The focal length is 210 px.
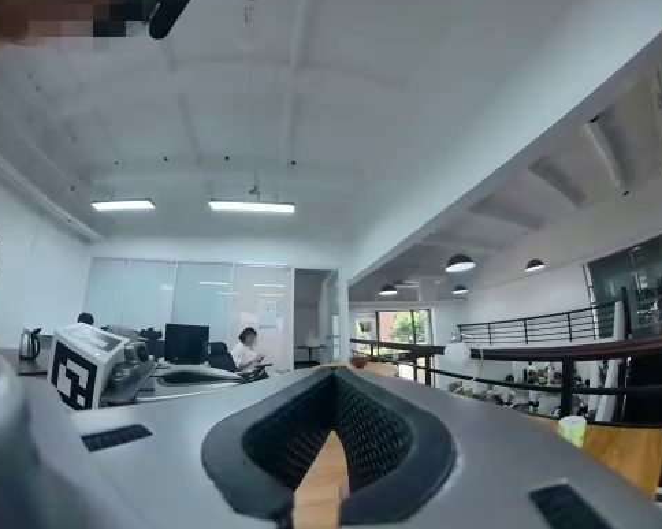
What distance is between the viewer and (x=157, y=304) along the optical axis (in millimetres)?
3127

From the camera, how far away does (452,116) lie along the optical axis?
4.742 feet

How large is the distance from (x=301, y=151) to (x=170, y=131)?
2006mm

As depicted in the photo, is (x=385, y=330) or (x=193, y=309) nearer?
(x=193, y=309)

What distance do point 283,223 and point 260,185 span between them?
0.90 m

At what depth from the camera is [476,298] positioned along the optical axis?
21.456 feet

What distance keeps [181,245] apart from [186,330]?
2092 mm

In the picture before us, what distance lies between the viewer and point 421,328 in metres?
7.29

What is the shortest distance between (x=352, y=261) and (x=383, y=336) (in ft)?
13.34

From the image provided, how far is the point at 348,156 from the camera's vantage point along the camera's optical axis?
3.02 m

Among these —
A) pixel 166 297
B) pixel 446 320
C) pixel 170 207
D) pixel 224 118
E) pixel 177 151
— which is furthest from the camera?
pixel 446 320

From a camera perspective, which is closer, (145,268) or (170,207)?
(145,268)

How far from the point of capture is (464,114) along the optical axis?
1.31 meters

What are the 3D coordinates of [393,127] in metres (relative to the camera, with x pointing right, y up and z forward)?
(0.837, 1.853, 2.441)

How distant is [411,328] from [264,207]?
263.55 inches

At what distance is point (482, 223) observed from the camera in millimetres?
4427

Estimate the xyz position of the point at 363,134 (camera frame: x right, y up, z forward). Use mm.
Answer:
(452, 1842, 2634)

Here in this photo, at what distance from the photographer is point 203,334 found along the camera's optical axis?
2.38 m

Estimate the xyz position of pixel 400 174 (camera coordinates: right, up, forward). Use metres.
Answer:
(0.848, 1.114, 2.359)

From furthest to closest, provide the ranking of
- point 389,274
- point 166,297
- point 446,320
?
point 446,320
point 389,274
point 166,297

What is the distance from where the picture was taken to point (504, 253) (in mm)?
5425

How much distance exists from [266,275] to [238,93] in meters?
2.92

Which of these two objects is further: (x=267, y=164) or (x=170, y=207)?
(x=170, y=207)
